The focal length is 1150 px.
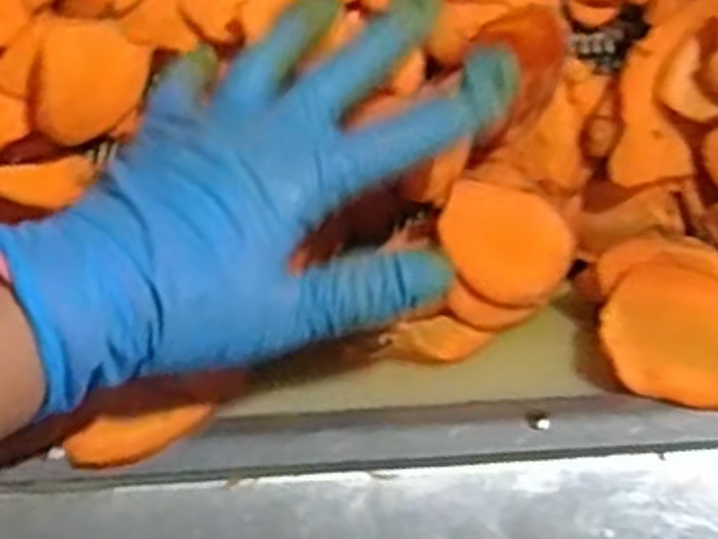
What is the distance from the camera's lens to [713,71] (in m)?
0.429

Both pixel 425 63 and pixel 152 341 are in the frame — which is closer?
pixel 152 341

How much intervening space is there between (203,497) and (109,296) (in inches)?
3.07

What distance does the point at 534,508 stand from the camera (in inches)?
14.57

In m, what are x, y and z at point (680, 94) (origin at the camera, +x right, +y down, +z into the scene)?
(0.121, -0.066, 0.436)

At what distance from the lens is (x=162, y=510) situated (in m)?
0.371

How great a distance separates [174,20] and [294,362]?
161mm

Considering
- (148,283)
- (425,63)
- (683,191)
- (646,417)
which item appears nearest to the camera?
(148,283)

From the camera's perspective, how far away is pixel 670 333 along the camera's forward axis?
1.289 ft

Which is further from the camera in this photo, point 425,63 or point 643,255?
point 425,63

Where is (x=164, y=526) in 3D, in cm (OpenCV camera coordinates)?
(-6.3, 8.3, 37.0)

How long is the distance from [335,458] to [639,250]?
128 mm

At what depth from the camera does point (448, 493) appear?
14.65 inches

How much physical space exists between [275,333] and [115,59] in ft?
0.540

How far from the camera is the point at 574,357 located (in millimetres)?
405

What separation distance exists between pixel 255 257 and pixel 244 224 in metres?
0.011

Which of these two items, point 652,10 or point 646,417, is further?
point 652,10

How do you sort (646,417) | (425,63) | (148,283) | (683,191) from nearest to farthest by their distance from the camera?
1. (148,283)
2. (646,417)
3. (683,191)
4. (425,63)

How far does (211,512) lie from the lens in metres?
0.372

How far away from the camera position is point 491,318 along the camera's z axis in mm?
412

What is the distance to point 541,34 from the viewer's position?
44.3 centimetres

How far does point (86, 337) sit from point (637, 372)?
0.183 meters

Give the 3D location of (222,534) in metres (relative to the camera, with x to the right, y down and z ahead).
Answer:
(-0.044, 0.086, 0.370)
